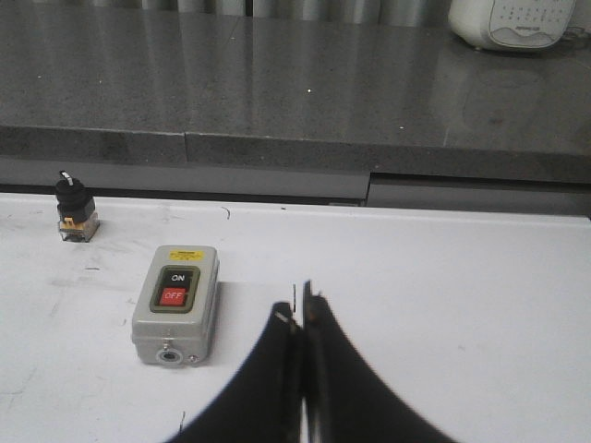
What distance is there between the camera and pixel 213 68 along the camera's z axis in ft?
2.352

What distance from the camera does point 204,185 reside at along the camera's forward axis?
22.60 inches

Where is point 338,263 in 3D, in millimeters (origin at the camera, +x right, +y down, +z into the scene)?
(50, 57, 492)

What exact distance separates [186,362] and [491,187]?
0.427 meters

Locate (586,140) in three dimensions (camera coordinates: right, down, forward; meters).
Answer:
(0.360, -0.086, 0.562)

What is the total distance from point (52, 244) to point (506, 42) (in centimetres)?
82.7

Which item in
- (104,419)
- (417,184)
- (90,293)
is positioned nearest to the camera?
(104,419)

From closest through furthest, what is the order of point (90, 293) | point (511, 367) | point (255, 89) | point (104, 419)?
point (104, 419) → point (511, 367) → point (90, 293) → point (255, 89)

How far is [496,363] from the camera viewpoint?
0.395m

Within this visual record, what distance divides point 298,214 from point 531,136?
303mm

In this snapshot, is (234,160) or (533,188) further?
(533,188)

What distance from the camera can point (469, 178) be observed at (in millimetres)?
582

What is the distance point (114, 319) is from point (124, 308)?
14 mm

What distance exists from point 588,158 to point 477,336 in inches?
10.71

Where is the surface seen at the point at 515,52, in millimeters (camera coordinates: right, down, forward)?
(430, -306, 884)

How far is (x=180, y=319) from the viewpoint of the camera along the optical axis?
1.144ft

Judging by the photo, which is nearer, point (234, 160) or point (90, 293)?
point (90, 293)

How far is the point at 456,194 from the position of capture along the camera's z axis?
1.919ft

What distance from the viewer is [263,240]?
518mm

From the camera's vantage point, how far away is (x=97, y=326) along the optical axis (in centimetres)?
40.4

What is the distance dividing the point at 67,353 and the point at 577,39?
3.799ft

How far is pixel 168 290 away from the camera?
1.213 feet

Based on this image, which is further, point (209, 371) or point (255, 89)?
point (255, 89)
